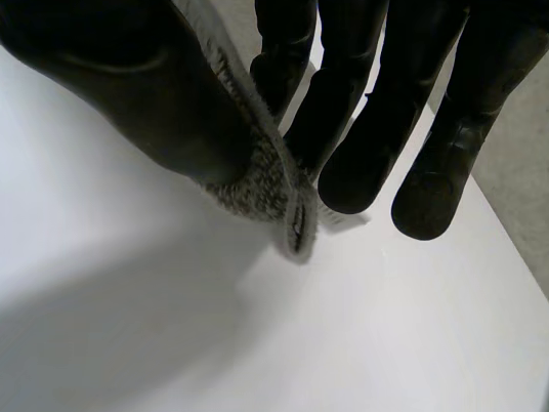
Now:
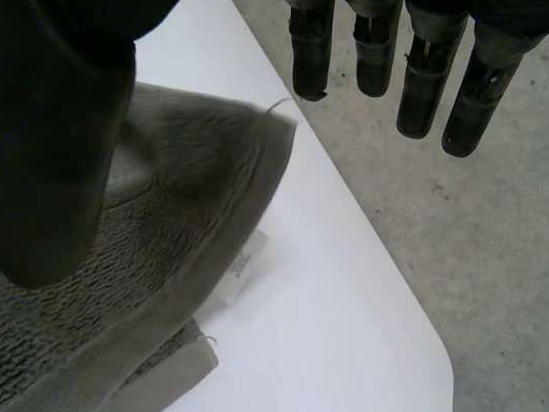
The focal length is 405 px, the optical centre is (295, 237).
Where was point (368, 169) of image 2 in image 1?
[486, 151]
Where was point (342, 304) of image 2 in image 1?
[455, 262]
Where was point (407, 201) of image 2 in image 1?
[522, 179]
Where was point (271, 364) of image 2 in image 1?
[403, 293]
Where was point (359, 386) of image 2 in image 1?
[465, 322]
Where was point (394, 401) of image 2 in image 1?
[495, 339]
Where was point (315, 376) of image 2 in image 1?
[432, 307]
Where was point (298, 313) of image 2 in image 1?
[421, 264]
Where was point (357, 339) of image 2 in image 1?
[466, 289]
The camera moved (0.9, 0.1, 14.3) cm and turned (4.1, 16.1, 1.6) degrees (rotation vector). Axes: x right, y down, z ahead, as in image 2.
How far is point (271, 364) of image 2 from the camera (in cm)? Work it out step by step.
In image 1: (403, 293)
Lens distortion: small
Without the rotation = (403, 293) rotated by (-4.1, -16.1, -1.6) degrees = (289, 319)
Disparity in y = 319 − 364 = -45 px
Pixels from centre = 319 − 237 = 82 px
Depth = (focal length × move down − pixels from centre × move ahead) ÷ disparity = (405 × 0.1 − 82 × 14.3) ÷ (-45) = (40.5 − 1172.6) ÷ (-45) = -1132.1 ÷ (-45) = 25.2 cm
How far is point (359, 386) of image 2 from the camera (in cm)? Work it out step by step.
In image 1: (465, 322)
Lens distortion: small
Without the rotation = (465, 322) rotated by (-4.1, -16.1, -1.6) degrees = (347, 342)
Disparity in y = 342 − 386 = -44 px
Pixels from centre = 342 − 237 = 105 px
Depth = (focal length × move down − pixels from centre × move ahead) ÷ disparity = (405 × 0.1 − 105 × 14.3) ÷ (-44) = (40.5 − 1501.5) ÷ (-44) = -1461 ÷ (-44) = 33.2 cm
